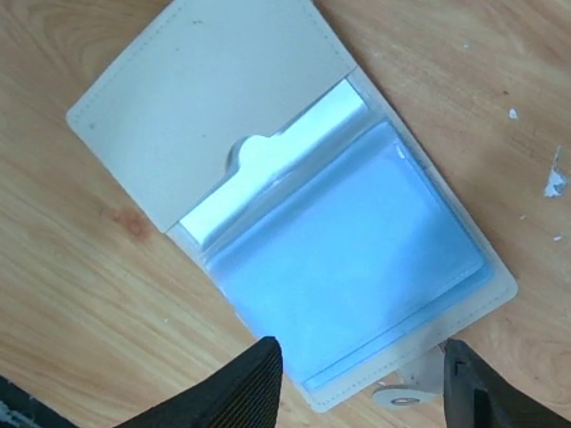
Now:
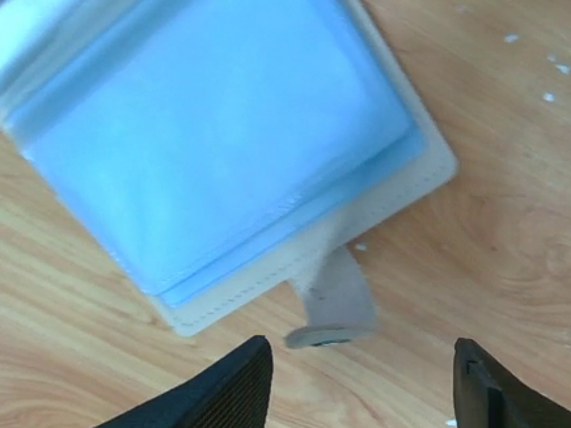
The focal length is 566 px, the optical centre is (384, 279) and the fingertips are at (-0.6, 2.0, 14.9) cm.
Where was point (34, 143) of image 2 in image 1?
[225, 280]
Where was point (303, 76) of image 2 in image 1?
[409, 238]
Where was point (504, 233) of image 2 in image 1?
[546, 368]
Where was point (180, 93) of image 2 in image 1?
[325, 248]
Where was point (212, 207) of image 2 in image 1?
[344, 321]
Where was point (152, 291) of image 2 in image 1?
[298, 379]
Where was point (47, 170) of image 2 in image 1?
[231, 297]
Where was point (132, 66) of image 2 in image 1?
[294, 229]
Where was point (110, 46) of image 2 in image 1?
[280, 220]
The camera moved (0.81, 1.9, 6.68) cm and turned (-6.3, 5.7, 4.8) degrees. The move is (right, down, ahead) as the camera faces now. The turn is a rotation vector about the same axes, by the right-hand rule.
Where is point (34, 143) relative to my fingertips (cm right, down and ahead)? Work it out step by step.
Same point in image 1: (225, 280)
Lens distortion: small
With the camera's turn undone = (225, 280) rotated by (6.3, -5.7, -4.8) degrees = (159, 233)
Shift in x = 159 − 34 = 125 px
Pixels from centre = 159 − 384 = -225 px
Depth = (focal length × move right − pixels from centre × move ahead) / shift = (566 × 0.81 − (-225) × 6.68) / 125 = (458.46 − (-1503)) / 125 = 1961.46 / 125 = 15.7 cm
Right of the camera = (x − centre x) × depth / focal length = (34 − 384) × 15.7 / 566 = -9.7 cm
Down from the camera = (y − centre y) × depth / focal length = (143 − 279) × 15.7 / 566 = -3.8 cm
From the fingertips = (right, down, depth) − fingertips = (-9.7, -3.8, 15.7) − (-0.6, 2.0, 14.9) = (-9.1, -5.8, 0.8) cm
Between the fingers? no
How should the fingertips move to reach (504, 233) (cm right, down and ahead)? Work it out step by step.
Same point in image 1: (546, 368)
Lens distortion: small
With the camera's turn undone = (546, 368) rotated by (6.3, -5.7, -4.8) degrees = (489, 293)
Shift in y = 293 − 233 = 60 px
Pixels from centre = 293 − 279 = 14 px
Depth = (focal length × move down − pixels from centre × move ahead) / shift = (566 × 1.9 − 14 × 6.68) / 60 = (1075.4 − 93.52) / 60 = 981.88 / 60 = 16.4 cm
Right of the camera = (x − centre x) × depth / focal length = (504 − 384) × 16.4 / 566 = 3.5 cm
Down from the camera = (y − centre y) × depth / focal length = (233 − 279) × 16.4 / 566 = -1.3 cm
From the fingertips = (right, down, depth) − fingertips = (3.5, -1.3, 16.4) − (-0.6, 2.0, 14.9) = (4.1, -3.3, 1.5) cm
Between the fingers? no
